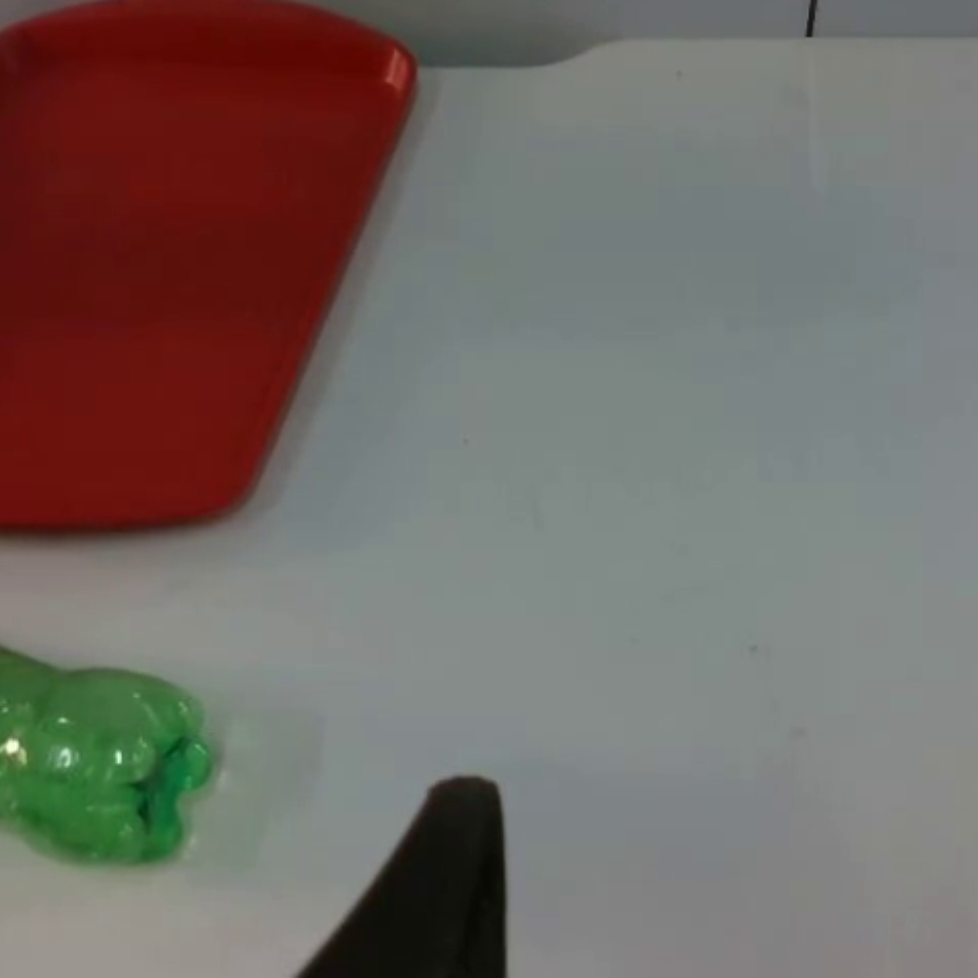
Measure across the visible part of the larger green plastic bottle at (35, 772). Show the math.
True span ~ 4.9 cm
Endpoints: (22, 827), (61, 671)
Apparent span = sqrt((61 - 22)**2 + (827 - 671)**2) = 161 px
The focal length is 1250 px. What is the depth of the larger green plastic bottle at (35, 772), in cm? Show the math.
Depth = focal length * true span / apparent span = 1250 * 4.9 / 161 = 38.0 cm
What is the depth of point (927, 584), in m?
0.473
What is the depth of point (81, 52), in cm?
72.7
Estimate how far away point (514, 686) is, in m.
0.452
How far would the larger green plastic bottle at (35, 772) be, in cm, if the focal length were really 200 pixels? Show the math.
Depth = focal length * true span / apparent span = 200 * 4.9 / 161 = 6.1 cm
